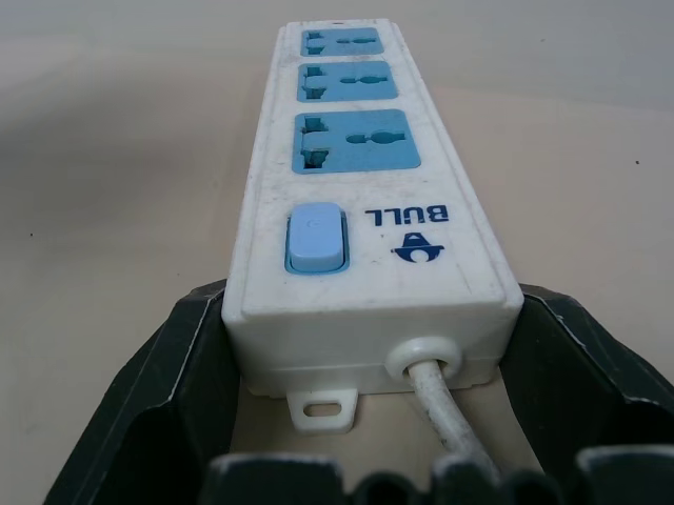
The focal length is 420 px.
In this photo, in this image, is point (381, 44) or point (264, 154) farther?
point (381, 44)

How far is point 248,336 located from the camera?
0.076 metres

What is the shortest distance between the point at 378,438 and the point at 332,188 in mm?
58

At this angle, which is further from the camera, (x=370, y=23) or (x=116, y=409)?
(x=370, y=23)

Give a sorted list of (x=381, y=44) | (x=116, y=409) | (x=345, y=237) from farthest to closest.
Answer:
(x=381, y=44), (x=345, y=237), (x=116, y=409)

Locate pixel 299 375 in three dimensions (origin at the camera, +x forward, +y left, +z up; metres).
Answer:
(0.086, 0.007, -0.025)

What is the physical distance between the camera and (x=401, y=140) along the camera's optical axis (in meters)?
0.113

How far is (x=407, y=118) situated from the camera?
12.2 cm

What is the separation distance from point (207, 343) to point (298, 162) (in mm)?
56

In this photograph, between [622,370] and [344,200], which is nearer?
[622,370]

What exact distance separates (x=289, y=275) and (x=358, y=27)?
143 millimetres

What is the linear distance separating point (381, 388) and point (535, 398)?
3.2 centimetres

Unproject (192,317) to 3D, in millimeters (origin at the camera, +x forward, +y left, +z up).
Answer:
(73, 25, -12)

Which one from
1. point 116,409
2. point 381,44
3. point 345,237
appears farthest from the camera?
point 381,44

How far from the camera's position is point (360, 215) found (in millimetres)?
91

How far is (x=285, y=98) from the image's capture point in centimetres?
13.3

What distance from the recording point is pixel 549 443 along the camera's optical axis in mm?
71

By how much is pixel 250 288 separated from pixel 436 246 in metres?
0.037

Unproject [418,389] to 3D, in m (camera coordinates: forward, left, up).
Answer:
(0.081, -0.017, -0.027)

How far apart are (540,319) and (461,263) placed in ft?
0.055

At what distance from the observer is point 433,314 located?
0.075 m

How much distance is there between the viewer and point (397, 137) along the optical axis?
11.7 cm

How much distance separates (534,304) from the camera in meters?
0.075
